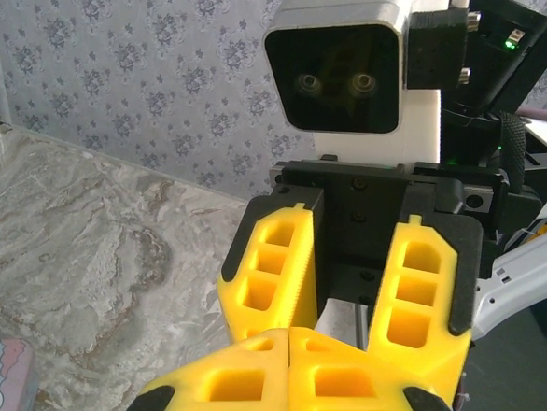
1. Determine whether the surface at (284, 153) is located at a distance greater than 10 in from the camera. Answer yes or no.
yes
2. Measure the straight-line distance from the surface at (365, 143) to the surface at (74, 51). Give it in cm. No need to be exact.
approximately 65 cm
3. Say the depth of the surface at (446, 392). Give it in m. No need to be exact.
approximately 0.10 m
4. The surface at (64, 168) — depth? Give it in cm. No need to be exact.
approximately 61 cm
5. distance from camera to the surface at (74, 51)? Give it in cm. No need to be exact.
approximately 62 cm
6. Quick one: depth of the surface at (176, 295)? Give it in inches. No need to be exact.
approximately 19 in
